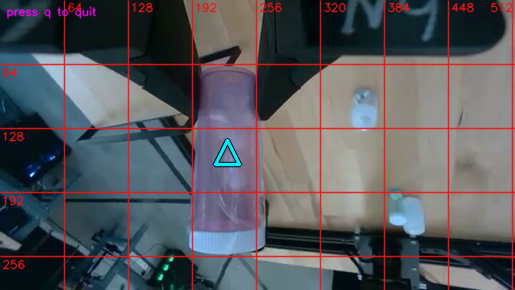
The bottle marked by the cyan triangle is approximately 25 mm in width.
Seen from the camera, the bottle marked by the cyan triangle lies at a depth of 90 mm.
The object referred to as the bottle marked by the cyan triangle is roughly 66 mm long.
